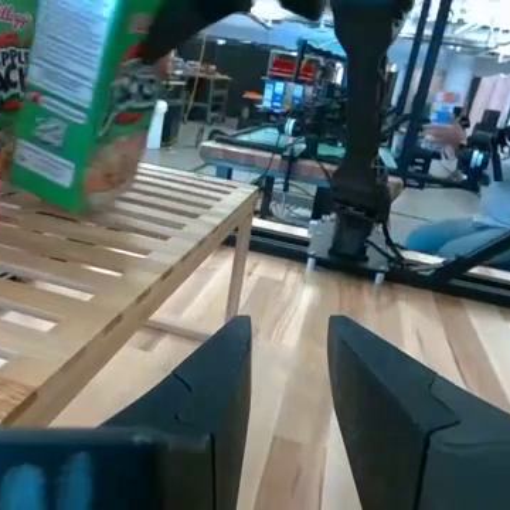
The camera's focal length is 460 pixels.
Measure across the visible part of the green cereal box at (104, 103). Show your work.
True span ≈ 7.6 cm
Endpoints: (29, 89), (151, 112)
Span in pixels = √((151 − 29)² + (112 − 89)²) = 124 px
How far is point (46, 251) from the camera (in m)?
0.220
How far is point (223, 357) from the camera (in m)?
0.080
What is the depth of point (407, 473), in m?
0.065
